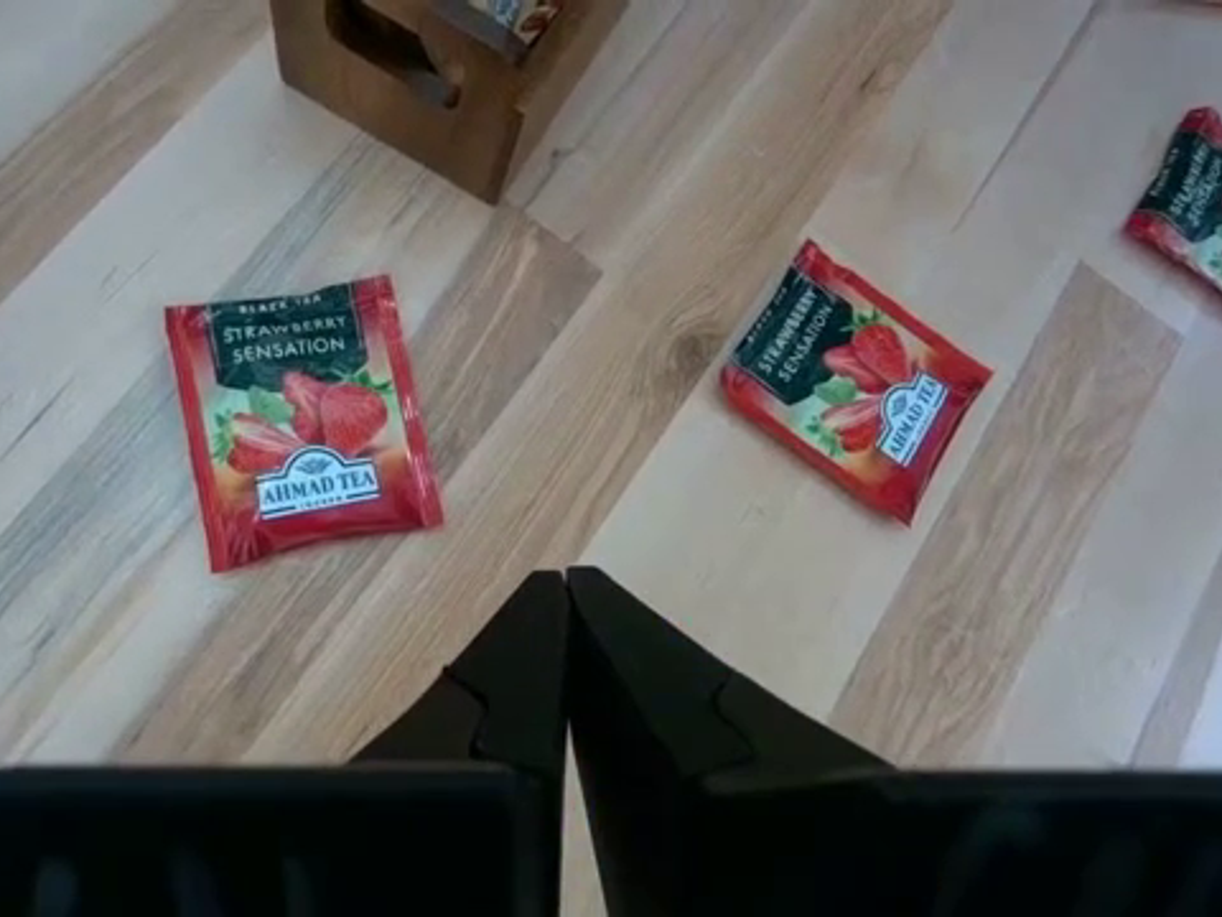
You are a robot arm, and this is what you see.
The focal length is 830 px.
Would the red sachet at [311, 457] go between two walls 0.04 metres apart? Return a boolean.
False
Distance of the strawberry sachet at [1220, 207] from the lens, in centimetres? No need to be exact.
About 30 centimetres.
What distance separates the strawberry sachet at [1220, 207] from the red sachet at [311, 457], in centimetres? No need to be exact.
About 33 centimetres.
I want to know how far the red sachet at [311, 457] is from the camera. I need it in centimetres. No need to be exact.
About 23 centimetres.
